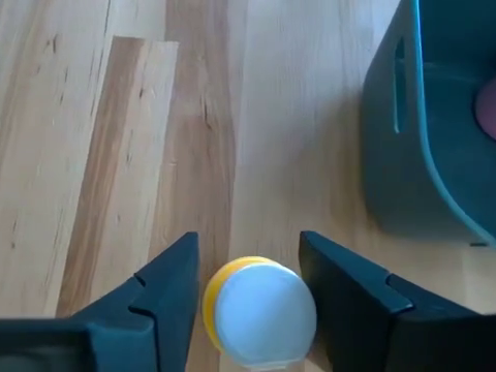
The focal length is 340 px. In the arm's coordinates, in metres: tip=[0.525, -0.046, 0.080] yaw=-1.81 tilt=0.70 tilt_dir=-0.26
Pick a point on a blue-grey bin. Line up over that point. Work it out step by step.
Blue-grey bin: pixel (457, 187)
Going straight down, the gripper lands at: (240, 268)
Offset right in the picture ~ 0.132 m
Offset up in the picture ~ 0.048 m
Picture right, in the arm's axes = (cos(yaw), sin(yaw)) = (cos(-1.81), sin(-1.81)) = (-0.237, -0.972)
Picture up, in the arm's axes = (-sin(yaw), cos(yaw)) = (0.972, -0.237)
Move = offset right * picture right + offset up * picture up = 0.132 * (-0.237, -0.972) + 0.048 * (0.972, -0.237) = (0.015, -0.140) m
New position = tip + move = (0.525, -0.046) + (0.015, -0.140) = (0.540, -0.186) m
Distance to move = sqrt(0.015**2 + (-0.140)**2) = 0.141 m
Already lined up (within 0.02 m)? 0.141 >= 0.02, so no
